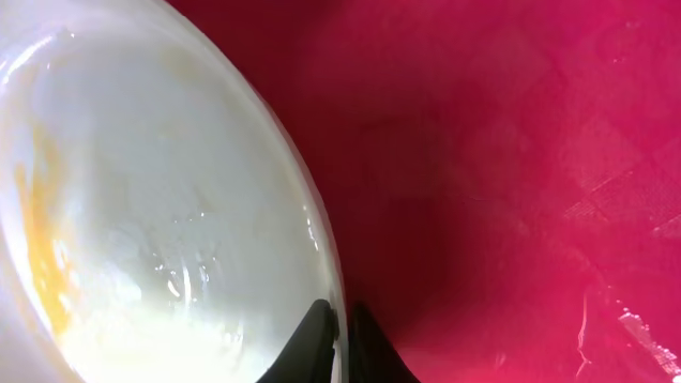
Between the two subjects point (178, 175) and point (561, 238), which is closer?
point (561, 238)

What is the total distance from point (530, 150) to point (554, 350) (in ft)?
0.161

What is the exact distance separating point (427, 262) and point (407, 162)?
2.7 centimetres

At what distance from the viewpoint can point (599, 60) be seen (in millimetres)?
70

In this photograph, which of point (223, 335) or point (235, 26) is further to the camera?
point (223, 335)

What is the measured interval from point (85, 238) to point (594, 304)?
0.548 ft

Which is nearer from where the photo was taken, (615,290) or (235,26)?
(615,290)

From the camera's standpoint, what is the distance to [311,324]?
0.250 ft

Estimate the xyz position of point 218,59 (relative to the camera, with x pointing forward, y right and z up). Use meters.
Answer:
(0.101, -0.036, 0.039)

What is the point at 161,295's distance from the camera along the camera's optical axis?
126 millimetres

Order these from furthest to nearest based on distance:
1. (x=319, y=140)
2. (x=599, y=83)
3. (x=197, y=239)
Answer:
(x=197, y=239), (x=319, y=140), (x=599, y=83)

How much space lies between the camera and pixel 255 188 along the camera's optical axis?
10.5cm

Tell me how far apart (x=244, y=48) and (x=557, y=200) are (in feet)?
0.293

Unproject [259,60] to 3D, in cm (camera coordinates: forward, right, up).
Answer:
(9.7, -2.3, 3.7)

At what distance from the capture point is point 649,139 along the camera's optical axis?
7.0 centimetres

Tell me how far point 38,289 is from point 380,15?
0.570 ft

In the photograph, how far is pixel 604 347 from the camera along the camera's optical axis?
8.0 centimetres

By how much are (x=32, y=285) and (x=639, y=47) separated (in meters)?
0.217

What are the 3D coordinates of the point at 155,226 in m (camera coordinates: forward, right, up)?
(0.121, -0.065, -0.012)

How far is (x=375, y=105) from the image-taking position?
0.088 m

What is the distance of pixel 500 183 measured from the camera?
0.266 ft

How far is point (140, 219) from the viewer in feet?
0.402

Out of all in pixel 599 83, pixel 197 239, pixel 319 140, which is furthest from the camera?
pixel 197 239
